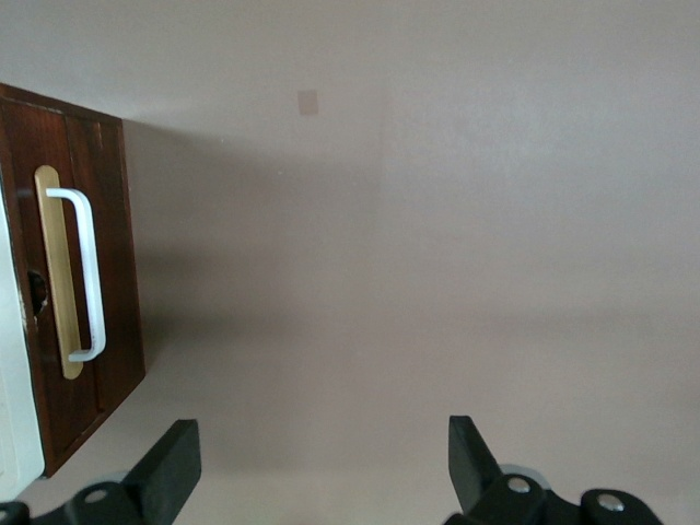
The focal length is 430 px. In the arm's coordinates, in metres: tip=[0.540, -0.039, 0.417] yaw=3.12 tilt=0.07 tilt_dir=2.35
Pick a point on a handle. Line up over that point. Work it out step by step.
Handle: at (83, 210)
Spot straight below the gripper: (326, 243)
Error right in the image ≈ -0.225 m
Error up in the image ≈ 0.058 m
Image right, in the arm's axes = (cos(yaw), sin(yaw)) = (cos(3.12), sin(3.12)) = (-1.000, 0.022)
Image up, in the arm's axes = (-sin(yaw), cos(yaw)) = (-0.022, -1.000)
Move = error right · image right + error up · image up = -0.225 · (-1.000, 0.022) + 0.058 · (-0.022, -1.000) = (0.224, -0.063) m
Goal = tip + move = (0.540, -0.039) + (0.224, -0.063) = (0.764, -0.102) m
Distance to move = √(0.224² + (-0.063)²) = 0.233 m
Lined up already (within 0.02 m)? 0.233 ≥ 0.02, so no
